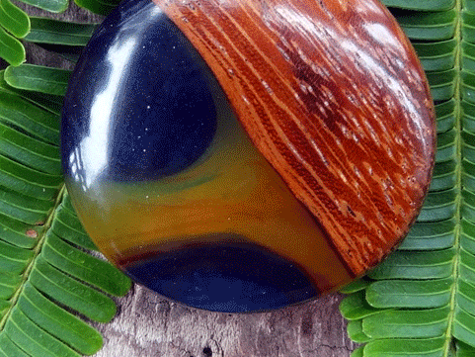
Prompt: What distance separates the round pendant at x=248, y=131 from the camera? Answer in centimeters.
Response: Looks like 10.6cm.

